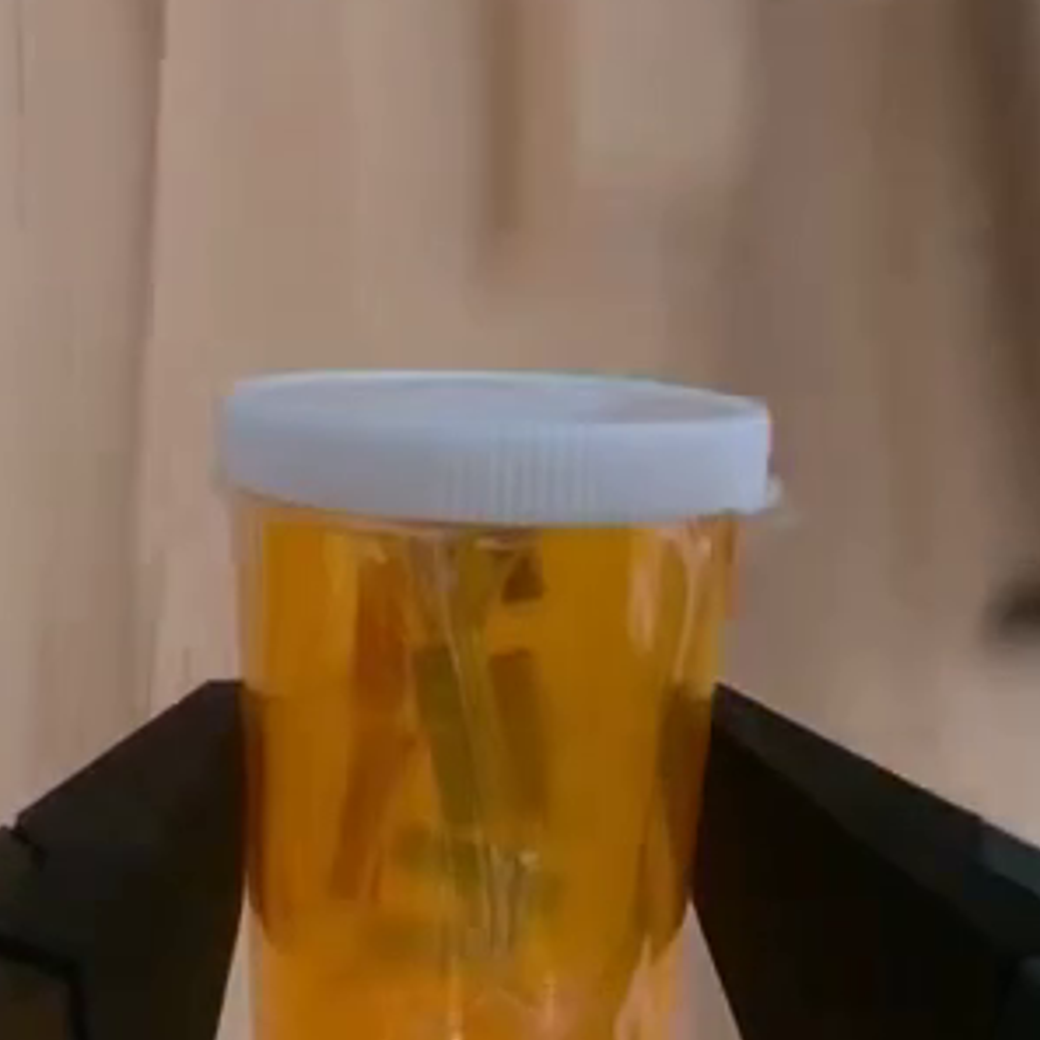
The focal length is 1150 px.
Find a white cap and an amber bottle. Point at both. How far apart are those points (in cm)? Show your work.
White cap: at (488, 446), depth ≈ 7.6 cm
Amber bottle: at (477, 765), depth ≈ 8.2 cm
Offset in the image plane ≈ 2.2 cm
Depth offset = 8.2 - 7.6 = 0.6 cm
Distance = √(offset in the image plane² + depth offset²) = √(2.2² + 0.6²) = 2.3 cm
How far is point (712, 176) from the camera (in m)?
0.244
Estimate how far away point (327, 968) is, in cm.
9.1
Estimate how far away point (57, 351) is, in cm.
23.3
